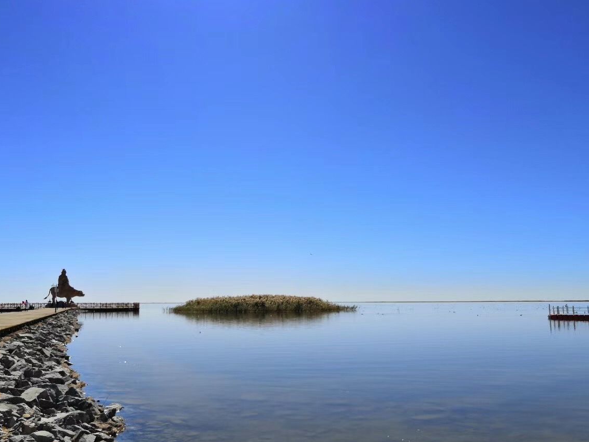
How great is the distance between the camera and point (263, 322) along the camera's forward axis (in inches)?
2309

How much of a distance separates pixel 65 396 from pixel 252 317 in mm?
59259

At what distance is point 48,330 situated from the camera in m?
35.8

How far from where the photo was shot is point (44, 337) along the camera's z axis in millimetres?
29813

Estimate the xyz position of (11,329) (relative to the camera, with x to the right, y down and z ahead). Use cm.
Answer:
(-1637, 633, 2877)

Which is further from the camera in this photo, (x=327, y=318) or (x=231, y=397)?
(x=327, y=318)

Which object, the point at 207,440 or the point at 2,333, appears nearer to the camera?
the point at 207,440

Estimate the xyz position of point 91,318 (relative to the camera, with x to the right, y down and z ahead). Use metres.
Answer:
(-29.71, 14.33, 73.34)

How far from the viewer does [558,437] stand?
1170 cm

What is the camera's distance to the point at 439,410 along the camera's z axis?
1438cm

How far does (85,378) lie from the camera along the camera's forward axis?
66.2ft

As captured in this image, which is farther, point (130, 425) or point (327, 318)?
point (327, 318)

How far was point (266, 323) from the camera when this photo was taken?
55.7 metres

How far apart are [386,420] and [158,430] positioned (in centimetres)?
574

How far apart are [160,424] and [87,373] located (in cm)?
1019

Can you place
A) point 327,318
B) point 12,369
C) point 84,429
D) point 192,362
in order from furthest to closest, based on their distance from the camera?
point 327,318, point 192,362, point 12,369, point 84,429

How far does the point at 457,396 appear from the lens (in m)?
16.4

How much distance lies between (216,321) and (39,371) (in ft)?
153

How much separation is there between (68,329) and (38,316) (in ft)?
18.3

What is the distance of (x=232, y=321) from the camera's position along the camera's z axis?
6183 cm

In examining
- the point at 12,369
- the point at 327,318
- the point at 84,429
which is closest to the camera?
the point at 84,429

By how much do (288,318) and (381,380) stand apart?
49.4 metres

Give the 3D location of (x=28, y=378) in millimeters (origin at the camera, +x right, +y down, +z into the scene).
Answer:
(-7926, 4698, 14831)
